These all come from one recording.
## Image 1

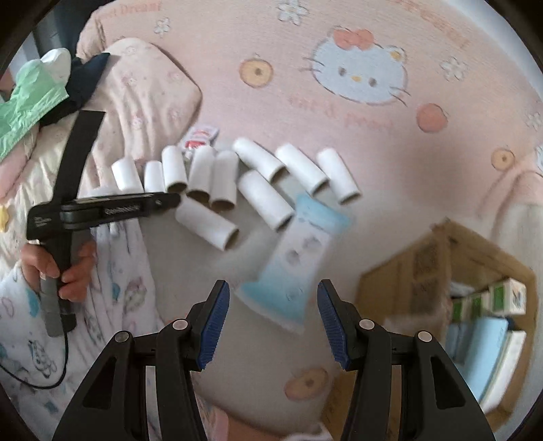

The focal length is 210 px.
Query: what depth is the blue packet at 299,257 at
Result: 11.0 inches
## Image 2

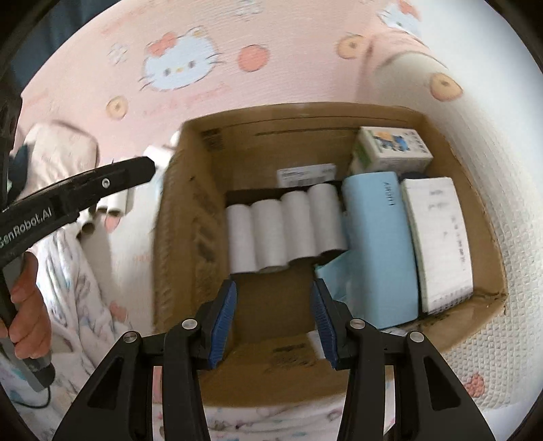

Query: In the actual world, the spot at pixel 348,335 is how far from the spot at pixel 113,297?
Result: 15.4 inches
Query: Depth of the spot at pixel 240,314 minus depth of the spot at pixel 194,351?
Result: 8.4 inches
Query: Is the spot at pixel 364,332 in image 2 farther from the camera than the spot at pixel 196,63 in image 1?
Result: no
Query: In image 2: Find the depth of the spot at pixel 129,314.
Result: 10.7 inches
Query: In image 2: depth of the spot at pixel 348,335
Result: 2.8 inches
